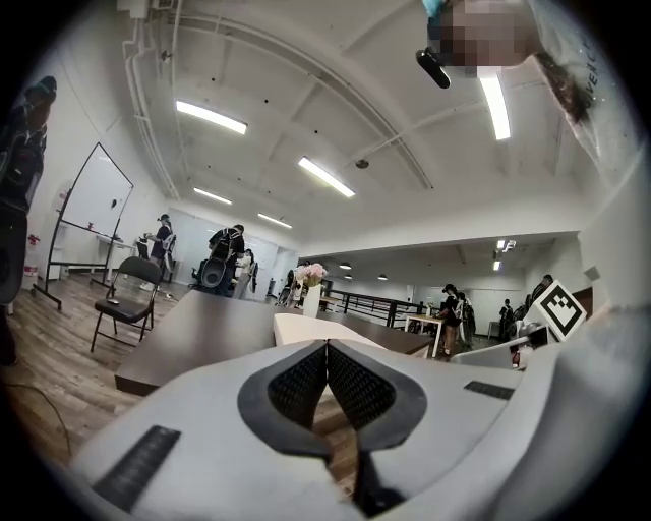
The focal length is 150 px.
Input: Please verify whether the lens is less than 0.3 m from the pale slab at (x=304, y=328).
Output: Nope
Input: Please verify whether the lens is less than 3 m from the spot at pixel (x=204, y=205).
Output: Nope
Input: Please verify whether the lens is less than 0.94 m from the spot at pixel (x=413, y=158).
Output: Nope
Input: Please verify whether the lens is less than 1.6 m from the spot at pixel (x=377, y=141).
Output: Nope
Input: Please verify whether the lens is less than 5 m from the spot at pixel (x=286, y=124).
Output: Yep
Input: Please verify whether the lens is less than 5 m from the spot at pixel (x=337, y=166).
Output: Yep
